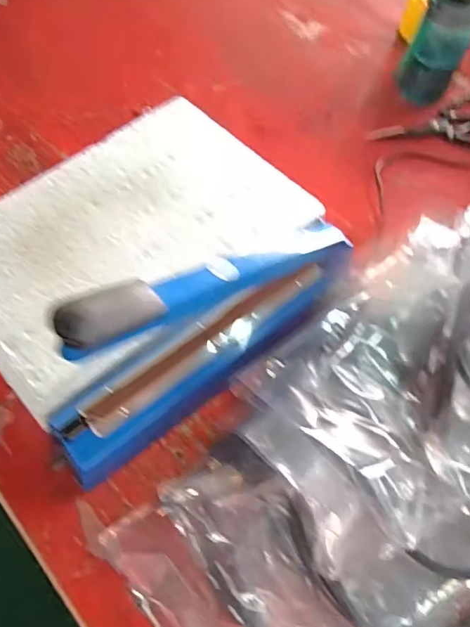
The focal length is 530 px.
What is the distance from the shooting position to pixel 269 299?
23.13 inches

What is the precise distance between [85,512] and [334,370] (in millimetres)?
294

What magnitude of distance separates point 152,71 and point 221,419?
582mm

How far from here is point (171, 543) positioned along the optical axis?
50.3 centimetres

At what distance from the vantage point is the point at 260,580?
492 millimetres

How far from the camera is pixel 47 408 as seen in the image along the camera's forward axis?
516mm

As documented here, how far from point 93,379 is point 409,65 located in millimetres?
674

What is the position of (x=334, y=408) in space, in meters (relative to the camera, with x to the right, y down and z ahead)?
(0.093, 0.095, 0.527)

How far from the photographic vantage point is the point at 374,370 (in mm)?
556

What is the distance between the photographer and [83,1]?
0.926 meters

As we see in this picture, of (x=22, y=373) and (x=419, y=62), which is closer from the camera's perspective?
(x=22, y=373)

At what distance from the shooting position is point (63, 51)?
2.781ft

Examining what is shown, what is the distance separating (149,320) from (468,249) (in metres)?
0.367

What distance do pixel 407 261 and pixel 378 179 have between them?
18.9 cm

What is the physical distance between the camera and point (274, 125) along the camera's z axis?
0.830 metres

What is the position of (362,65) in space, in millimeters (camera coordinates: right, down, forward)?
(198, -396, 907)

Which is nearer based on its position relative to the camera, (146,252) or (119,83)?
(146,252)

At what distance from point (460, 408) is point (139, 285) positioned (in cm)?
34.8

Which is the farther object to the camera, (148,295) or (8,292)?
(8,292)

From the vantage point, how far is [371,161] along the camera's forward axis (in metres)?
0.791

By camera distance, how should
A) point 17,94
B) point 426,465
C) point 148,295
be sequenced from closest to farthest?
point 148,295 < point 426,465 < point 17,94

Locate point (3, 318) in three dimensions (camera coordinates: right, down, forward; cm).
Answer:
(-25.5, 0.7, 55.0)

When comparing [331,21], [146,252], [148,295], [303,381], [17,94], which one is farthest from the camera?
[331,21]
